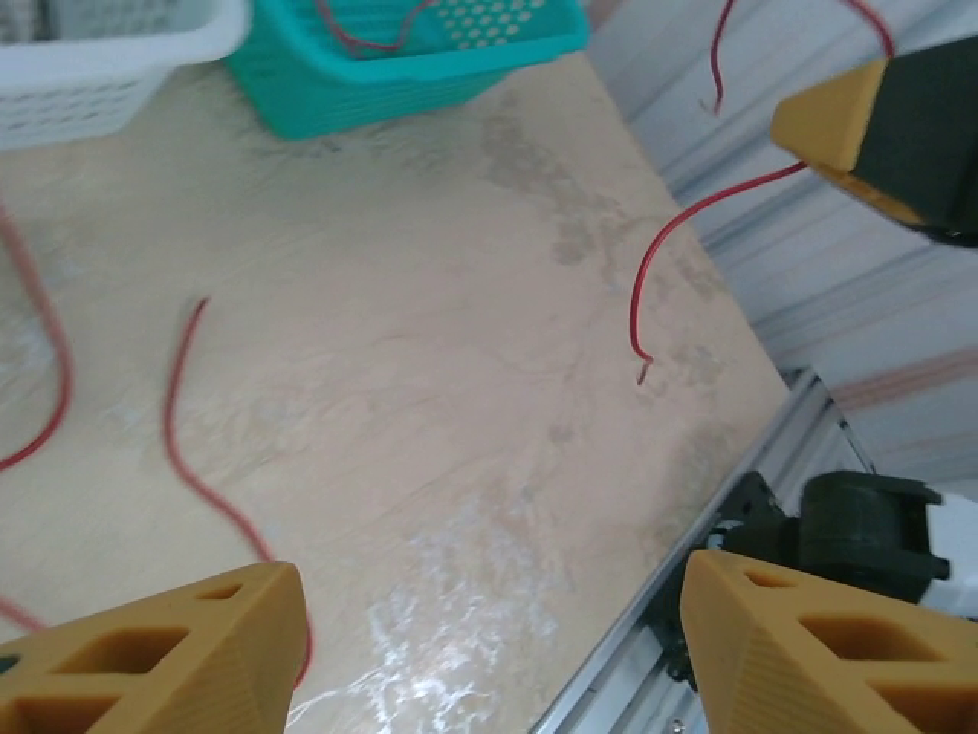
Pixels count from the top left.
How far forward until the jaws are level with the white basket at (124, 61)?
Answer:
7 inches.
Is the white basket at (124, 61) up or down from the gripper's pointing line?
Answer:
Up.
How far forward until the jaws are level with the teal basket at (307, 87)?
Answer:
11 inches.
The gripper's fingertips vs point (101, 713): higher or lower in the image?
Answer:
Higher.
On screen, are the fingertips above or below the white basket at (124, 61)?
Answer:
Below.
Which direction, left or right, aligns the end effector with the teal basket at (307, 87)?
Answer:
Left.
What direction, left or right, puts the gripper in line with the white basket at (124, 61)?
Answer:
Left.
